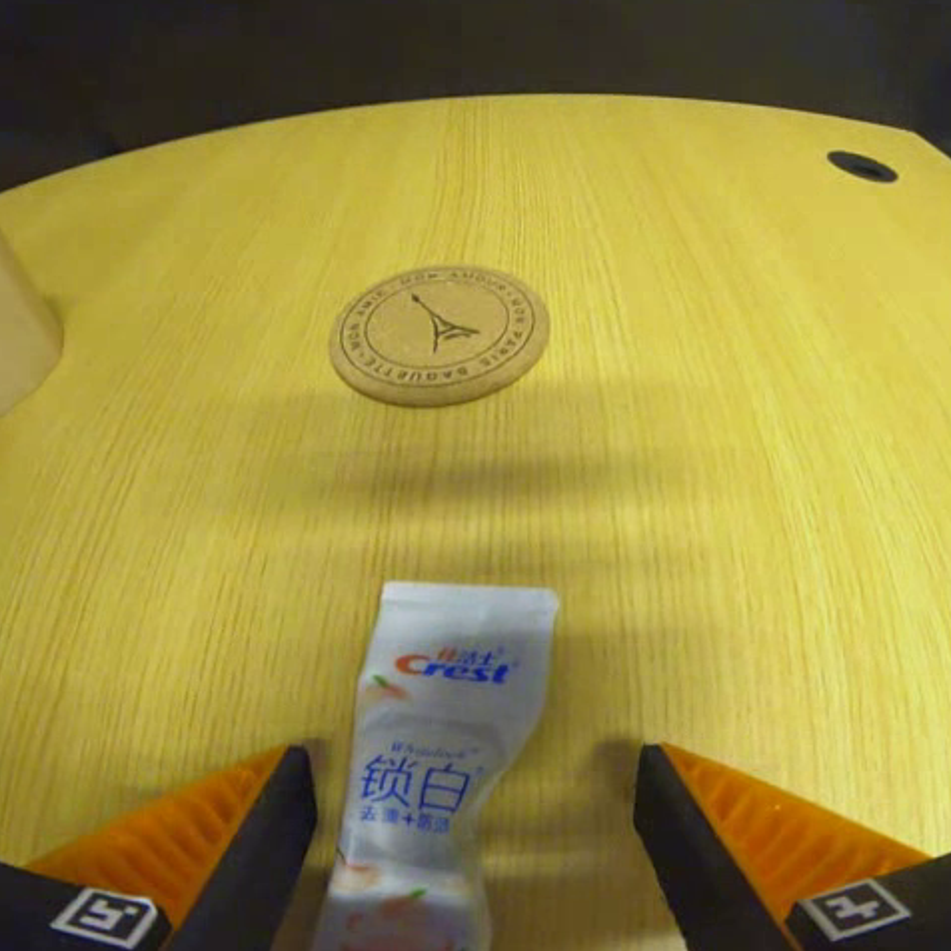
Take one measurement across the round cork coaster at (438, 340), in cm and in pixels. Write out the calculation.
Physical span ≈ 9.6 cm
Opposite edges: (332, 335), (548, 335)
Span in the image = 548 - 332 = 216 px
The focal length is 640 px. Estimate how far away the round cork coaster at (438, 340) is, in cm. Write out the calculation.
Distance = focal length × physical span / span in the image = 640 × 9.6 / 216 = 28.4 cm
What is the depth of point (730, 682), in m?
0.167
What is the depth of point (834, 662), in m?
0.166
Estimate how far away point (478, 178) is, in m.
0.365
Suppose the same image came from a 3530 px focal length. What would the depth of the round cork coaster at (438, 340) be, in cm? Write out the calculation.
Distance = focal length × physical span / span in the image = 3530 × 9.6 / 216 = 156.9 cm
